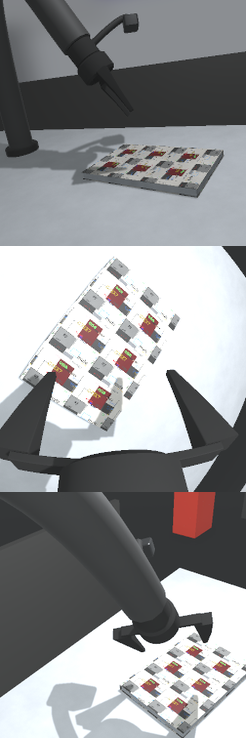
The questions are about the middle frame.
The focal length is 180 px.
[request] depth of the spot at x=211, y=291 relative to the spot at x=88, y=419, how much more
A. 0.087 m
B. 0.361 m
C. 0.043 m
D. 0.178 m
[reply] A. 0.087 m
[request] What distance is the book near x=104, y=345 from the camera at?
A. 0.800 m
B. 0.549 m
C. 0.376 m
D. 0.258 m
[reply] D. 0.258 m
[request] What's the camera's distance to the spot at x=213, y=384?
A. 0.841 m
B. 0.391 m
[reply] B. 0.391 m
[request] Checking: how far is the spot at x=24, y=346 from my camera right now?
A. 0.913 m
B. 0.455 m
C. 0.227 m
[reply] C. 0.227 m
[request] which one closer to camera, the spot at x=226, y=285 or the spot at x=103, y=363?
A. the spot at x=103, y=363
B. the spot at x=226, y=285
[reply] A. the spot at x=103, y=363
[request] Depth of the spot at x=77, y=405 from the viewer?
A. 0.406 m
B. 0.256 m
[reply] B. 0.256 m
